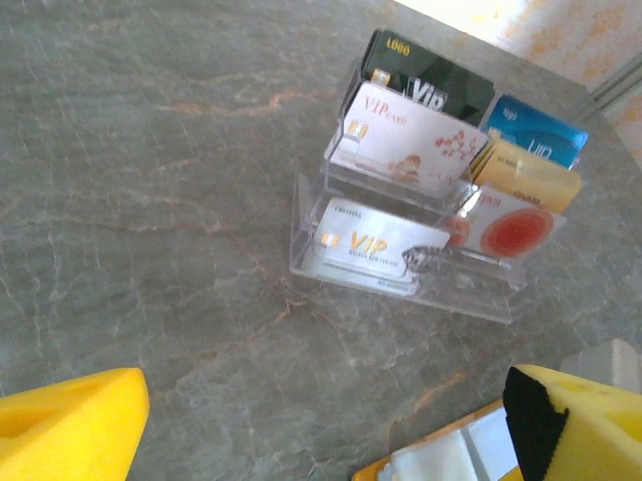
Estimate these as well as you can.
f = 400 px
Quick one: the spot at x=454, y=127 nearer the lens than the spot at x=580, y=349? Yes
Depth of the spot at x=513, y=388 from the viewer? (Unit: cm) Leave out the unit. 8.8
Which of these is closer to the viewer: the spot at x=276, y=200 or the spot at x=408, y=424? spot at x=408, y=424
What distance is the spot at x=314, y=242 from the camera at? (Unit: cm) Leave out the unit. 25.1
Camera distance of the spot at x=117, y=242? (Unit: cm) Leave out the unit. 21.9
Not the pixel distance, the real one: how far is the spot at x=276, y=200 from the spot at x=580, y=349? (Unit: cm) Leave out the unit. 29.9
